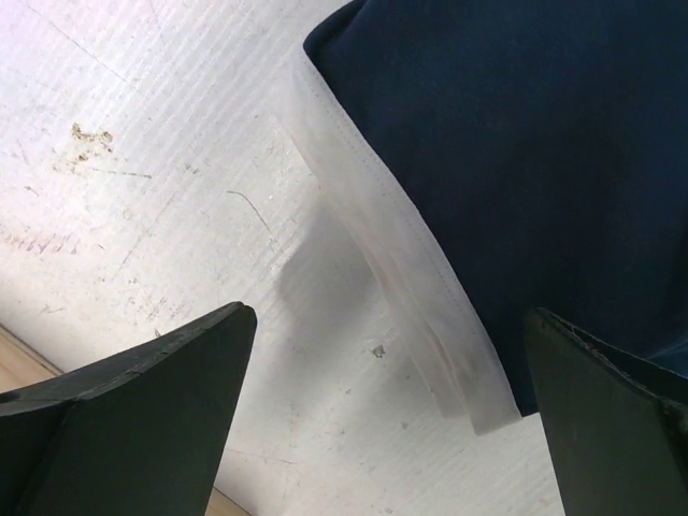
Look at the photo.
- fingers to the navy fabric at (600, 133) forward along the tool axis: 0.036 m
- L/R of the navy fabric at (600, 133) w.r.t. gripper: right
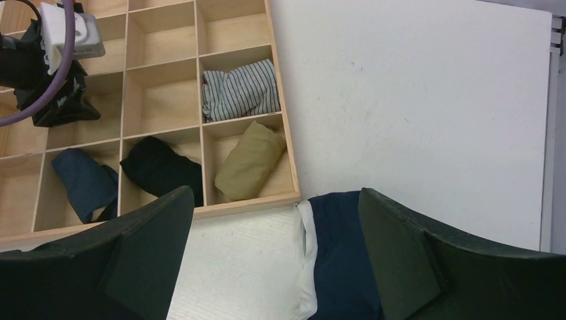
- fingers to the wooden compartment tray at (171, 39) forward along the tool axis: 0.392 m
- L/R of the wooden compartment tray w.r.t. gripper: left
